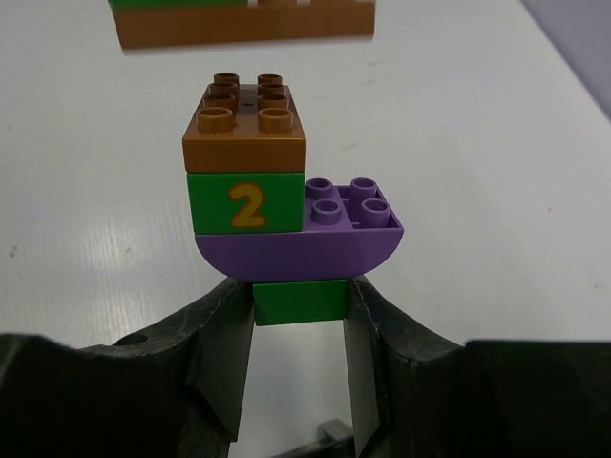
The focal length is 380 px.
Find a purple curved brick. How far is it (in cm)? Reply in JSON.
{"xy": [301, 253], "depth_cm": 11.1}
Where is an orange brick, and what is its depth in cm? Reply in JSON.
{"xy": [245, 129], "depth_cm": 9.6}
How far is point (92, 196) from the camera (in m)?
0.309
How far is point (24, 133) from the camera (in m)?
0.322
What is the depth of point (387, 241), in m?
0.114
